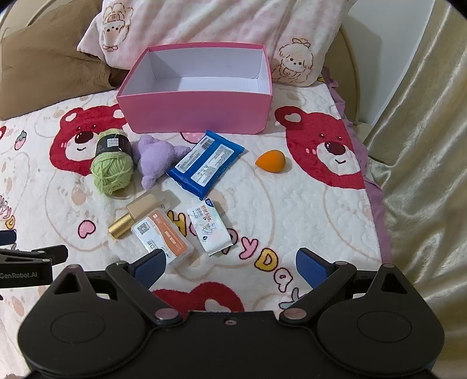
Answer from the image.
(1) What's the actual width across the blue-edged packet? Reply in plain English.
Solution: The blue-edged packet is roughly 0.070 metres across.
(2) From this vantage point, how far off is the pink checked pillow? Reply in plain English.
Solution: The camera sees the pink checked pillow at a depth of 0.385 metres.
